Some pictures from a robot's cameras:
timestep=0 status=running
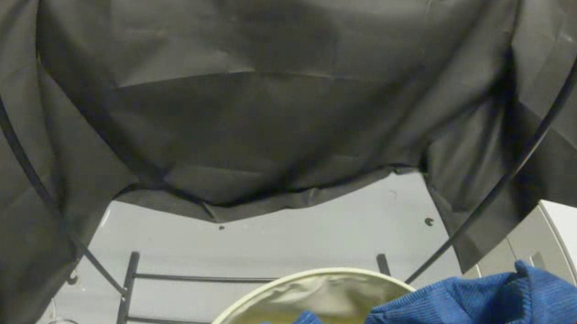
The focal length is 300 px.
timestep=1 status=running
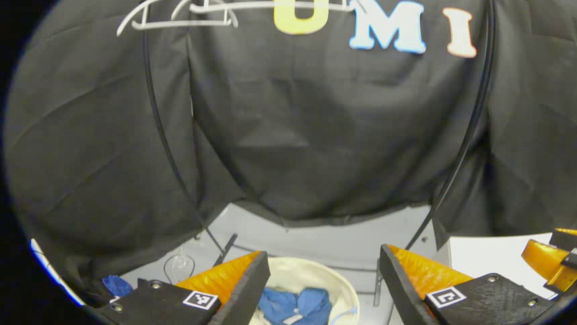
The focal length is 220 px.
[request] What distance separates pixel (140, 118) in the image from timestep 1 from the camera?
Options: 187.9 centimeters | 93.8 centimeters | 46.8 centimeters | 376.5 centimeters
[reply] 93.8 centimeters
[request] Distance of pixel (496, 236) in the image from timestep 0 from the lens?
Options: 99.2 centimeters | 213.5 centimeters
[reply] 99.2 centimeters
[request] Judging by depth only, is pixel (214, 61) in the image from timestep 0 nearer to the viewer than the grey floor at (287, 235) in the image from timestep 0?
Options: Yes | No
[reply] Yes
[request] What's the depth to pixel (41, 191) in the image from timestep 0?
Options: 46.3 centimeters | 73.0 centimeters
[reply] 46.3 centimeters
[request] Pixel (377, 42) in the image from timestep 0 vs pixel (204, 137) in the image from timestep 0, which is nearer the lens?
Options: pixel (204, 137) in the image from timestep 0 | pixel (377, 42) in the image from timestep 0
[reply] pixel (377, 42) in the image from timestep 0
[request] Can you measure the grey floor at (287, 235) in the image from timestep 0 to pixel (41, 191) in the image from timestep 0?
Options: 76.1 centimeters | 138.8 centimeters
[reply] 76.1 centimeters
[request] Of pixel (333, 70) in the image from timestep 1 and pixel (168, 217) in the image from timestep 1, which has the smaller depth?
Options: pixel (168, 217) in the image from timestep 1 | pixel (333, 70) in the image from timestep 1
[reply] pixel (333, 70) in the image from timestep 1
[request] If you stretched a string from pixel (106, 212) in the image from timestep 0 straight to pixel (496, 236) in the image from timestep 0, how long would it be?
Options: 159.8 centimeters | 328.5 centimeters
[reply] 159.8 centimeters
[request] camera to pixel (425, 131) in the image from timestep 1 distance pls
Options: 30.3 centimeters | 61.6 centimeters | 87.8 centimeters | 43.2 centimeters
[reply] 87.8 centimeters
